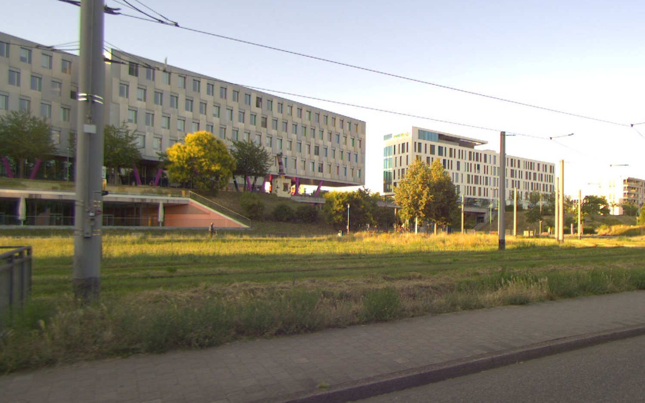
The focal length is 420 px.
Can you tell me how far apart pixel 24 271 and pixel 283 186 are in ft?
218

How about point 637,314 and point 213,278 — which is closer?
point 637,314

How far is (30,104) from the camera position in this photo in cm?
6912

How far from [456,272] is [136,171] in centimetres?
7113

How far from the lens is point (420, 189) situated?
5066cm

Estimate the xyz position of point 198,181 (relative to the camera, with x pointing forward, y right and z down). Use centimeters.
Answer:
(6172, -1727, -265)

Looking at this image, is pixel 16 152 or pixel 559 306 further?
pixel 16 152

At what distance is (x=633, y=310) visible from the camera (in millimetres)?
6653

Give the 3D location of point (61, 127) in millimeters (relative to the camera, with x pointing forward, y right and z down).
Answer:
(72299, -41455, -11384)

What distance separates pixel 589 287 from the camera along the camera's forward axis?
27.8ft

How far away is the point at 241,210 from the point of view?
60.2m

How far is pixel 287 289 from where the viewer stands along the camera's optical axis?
812 centimetres

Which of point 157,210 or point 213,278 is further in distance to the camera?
point 157,210

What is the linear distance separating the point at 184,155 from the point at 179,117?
20.7m

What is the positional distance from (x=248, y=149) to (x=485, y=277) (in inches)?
2570

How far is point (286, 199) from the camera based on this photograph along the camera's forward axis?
2771 inches

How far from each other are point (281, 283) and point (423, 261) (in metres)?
6.49

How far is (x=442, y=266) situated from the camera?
39.2 ft

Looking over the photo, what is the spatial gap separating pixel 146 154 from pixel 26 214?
96.4 ft

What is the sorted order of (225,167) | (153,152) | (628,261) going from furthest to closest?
(153,152), (225,167), (628,261)

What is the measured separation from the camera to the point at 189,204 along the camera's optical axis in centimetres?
6170

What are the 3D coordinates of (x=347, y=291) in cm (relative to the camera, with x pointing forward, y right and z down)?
(833, 51, 171)

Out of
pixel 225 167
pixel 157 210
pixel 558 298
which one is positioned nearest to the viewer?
pixel 558 298
